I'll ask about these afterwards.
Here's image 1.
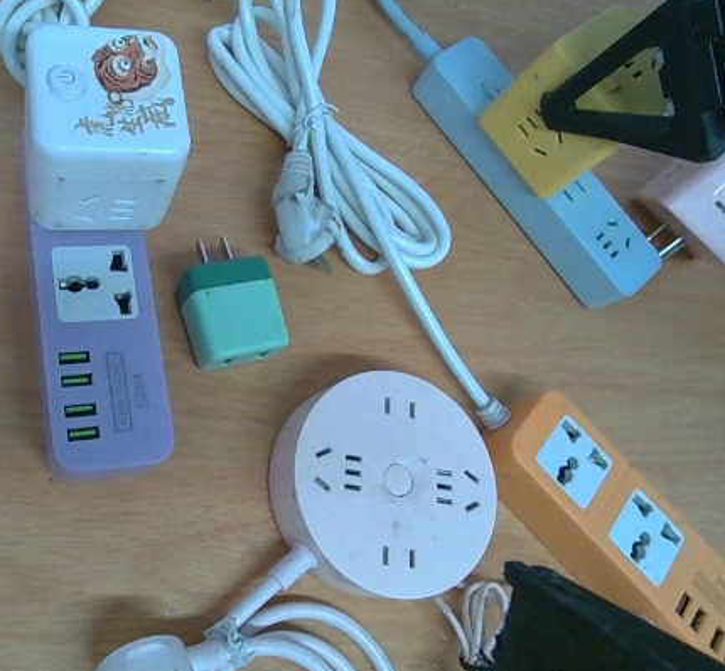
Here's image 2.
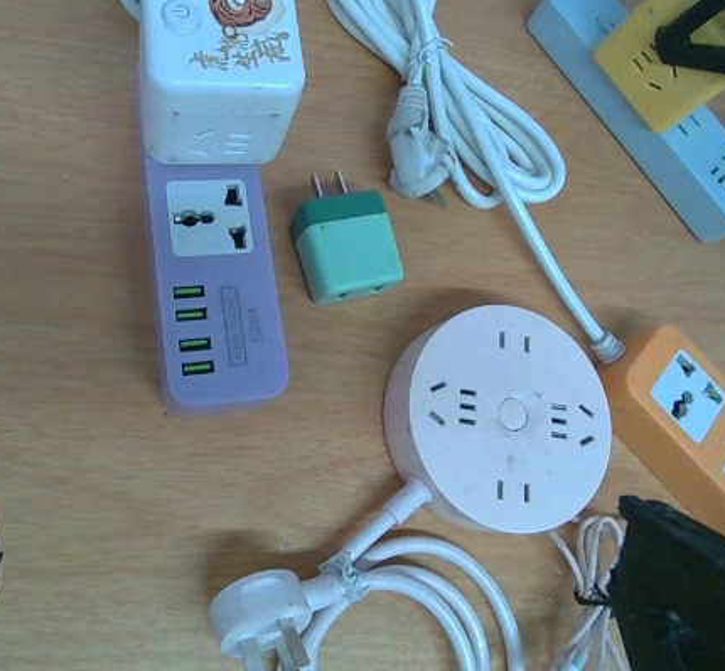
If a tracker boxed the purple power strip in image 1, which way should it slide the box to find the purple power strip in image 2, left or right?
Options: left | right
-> right
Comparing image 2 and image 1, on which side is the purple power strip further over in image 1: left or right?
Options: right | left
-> left
